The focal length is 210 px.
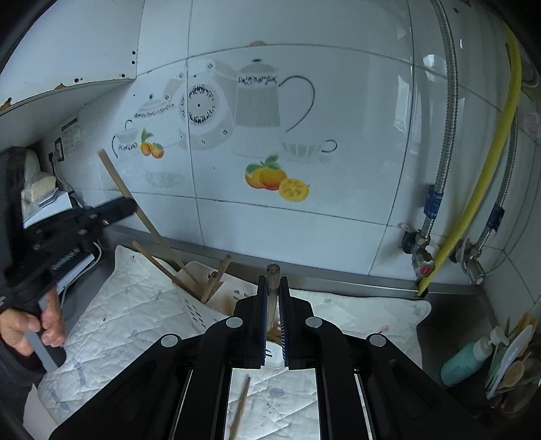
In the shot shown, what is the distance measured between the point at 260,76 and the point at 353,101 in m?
0.128

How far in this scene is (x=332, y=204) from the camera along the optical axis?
30.1 cm

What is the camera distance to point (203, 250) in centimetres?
41.1

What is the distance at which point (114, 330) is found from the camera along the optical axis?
1.063 ft

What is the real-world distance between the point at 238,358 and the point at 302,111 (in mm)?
274

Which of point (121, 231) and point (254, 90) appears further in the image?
point (121, 231)

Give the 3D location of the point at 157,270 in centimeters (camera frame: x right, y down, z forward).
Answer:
(-27.3, 9.7, 44.9)

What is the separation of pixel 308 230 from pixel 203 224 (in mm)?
198

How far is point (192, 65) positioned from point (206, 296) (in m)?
0.342

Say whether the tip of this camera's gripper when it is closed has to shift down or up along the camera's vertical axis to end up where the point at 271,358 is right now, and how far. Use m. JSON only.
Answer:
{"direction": "down", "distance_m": 0.166}

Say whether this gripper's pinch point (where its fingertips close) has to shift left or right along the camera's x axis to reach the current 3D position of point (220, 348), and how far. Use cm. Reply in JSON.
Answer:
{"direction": "left", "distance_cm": 1.9}

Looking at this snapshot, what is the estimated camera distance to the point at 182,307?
409 mm

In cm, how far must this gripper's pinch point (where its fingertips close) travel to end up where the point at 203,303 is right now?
17.4

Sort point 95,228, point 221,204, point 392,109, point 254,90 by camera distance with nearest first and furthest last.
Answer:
point 95,228
point 392,109
point 254,90
point 221,204

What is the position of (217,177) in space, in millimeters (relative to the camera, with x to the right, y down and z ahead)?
(-84, -87, 326)

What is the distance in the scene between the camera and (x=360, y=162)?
257 mm

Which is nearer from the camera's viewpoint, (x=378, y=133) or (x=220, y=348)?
(x=220, y=348)

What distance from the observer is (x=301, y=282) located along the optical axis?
0.368 meters

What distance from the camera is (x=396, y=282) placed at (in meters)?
0.332

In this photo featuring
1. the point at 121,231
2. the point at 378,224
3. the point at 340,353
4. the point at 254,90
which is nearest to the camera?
the point at 340,353

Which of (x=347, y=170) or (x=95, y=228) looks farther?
(x=347, y=170)

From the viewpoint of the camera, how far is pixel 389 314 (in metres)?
0.340

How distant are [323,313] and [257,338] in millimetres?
337

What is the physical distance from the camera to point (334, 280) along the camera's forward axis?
352 millimetres

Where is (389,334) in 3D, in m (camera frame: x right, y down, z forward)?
(0.249, 0.217, 0.343)

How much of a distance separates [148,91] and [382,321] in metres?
0.629

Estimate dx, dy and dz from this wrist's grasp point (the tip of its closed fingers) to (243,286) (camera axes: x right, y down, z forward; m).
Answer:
(-0.041, 0.049, 0.181)
